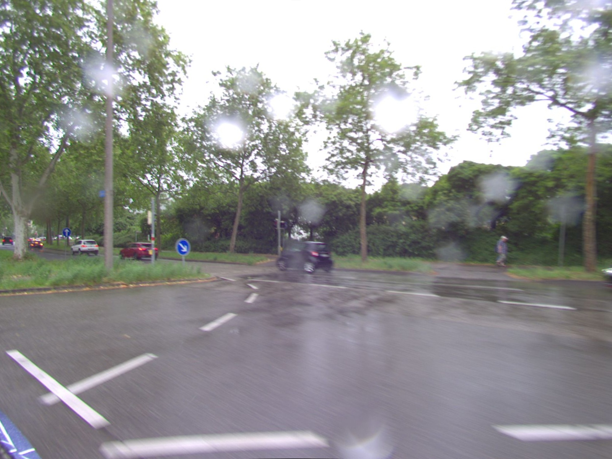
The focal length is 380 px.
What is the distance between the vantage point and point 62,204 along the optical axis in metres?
55.0

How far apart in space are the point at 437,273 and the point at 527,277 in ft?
12.2

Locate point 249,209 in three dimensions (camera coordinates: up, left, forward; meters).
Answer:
(1.80, 5.17, 34.97)

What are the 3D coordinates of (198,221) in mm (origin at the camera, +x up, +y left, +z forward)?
(863, 12299, 43476)

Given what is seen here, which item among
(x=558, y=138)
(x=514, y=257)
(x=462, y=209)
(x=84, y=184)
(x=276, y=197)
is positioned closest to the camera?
(x=558, y=138)

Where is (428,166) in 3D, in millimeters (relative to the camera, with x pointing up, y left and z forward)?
(3266, -6534, 20582)

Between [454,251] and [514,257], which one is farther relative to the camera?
[454,251]

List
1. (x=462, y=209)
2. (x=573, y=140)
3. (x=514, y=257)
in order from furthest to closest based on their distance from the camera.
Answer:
(x=462, y=209) > (x=514, y=257) > (x=573, y=140)

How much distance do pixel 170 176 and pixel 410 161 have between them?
28.5m

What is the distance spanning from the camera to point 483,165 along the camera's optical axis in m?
24.4

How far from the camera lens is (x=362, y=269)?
19.9m

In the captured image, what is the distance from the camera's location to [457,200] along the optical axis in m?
24.0

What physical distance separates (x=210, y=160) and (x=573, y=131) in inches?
790

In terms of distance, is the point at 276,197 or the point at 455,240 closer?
the point at 455,240

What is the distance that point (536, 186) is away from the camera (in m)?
20.8

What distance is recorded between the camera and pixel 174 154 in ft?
119

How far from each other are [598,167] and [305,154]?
670 inches

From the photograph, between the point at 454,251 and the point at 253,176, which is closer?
the point at 454,251

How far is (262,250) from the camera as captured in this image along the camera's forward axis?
3519 centimetres

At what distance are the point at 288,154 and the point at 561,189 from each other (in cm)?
1652

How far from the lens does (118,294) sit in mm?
12462

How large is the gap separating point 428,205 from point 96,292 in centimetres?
2187

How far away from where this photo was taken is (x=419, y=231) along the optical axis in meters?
26.5
